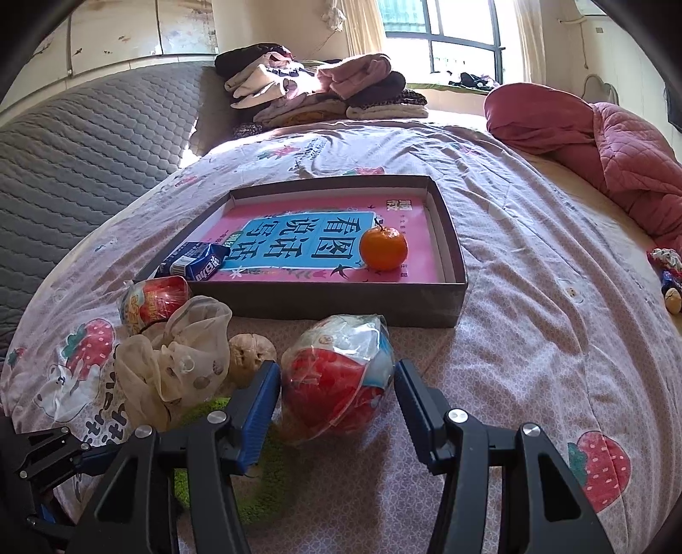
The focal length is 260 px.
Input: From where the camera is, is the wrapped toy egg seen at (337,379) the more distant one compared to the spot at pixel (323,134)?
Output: No.
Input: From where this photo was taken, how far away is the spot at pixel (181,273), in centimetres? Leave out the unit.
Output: 21.7
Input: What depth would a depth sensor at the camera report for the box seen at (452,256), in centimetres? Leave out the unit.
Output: 18.9
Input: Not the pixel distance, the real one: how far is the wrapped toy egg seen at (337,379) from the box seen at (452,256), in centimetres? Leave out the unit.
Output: 14.3
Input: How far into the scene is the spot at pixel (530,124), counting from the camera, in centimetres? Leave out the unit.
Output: 46.8
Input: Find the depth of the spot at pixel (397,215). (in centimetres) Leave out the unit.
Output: 28.3
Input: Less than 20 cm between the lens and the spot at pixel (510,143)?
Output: No.
